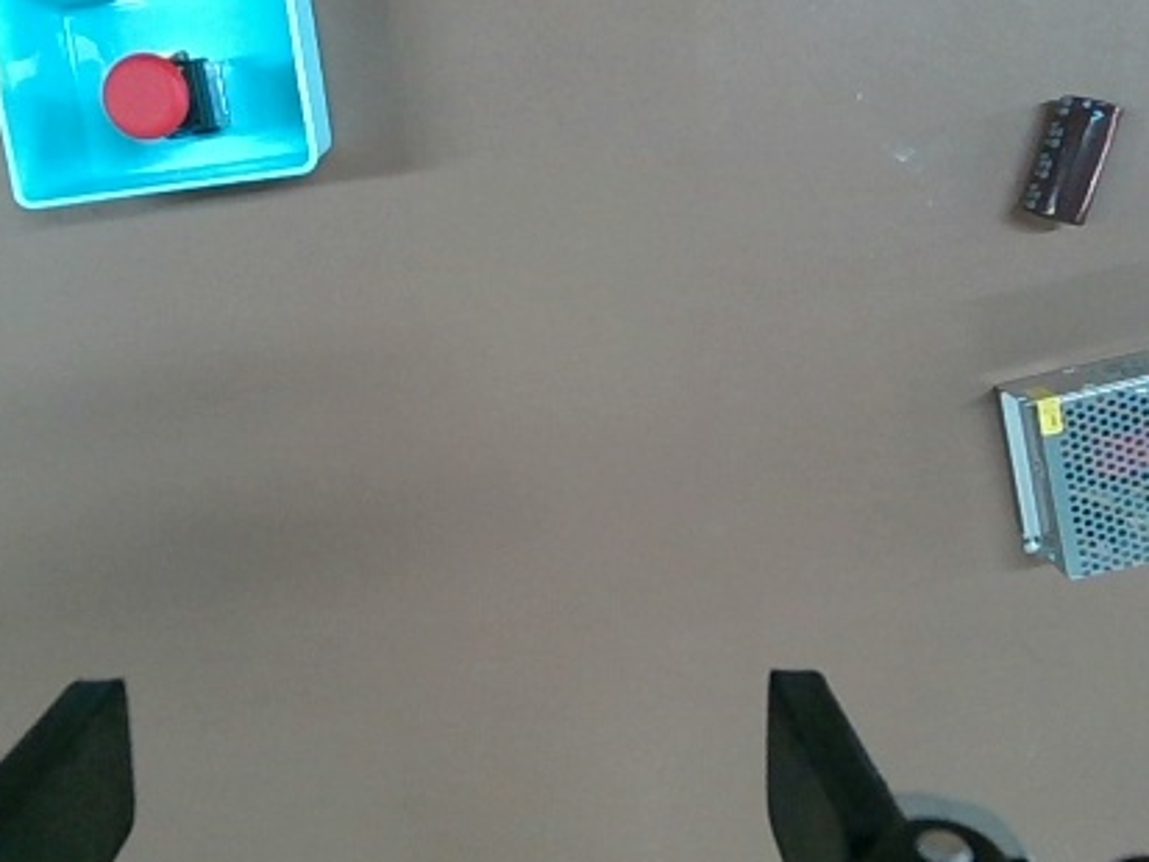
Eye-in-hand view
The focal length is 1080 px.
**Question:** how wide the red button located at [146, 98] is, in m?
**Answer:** around 0.038 metres

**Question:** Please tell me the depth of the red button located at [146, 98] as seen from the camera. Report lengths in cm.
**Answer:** around 48.1 centimetres

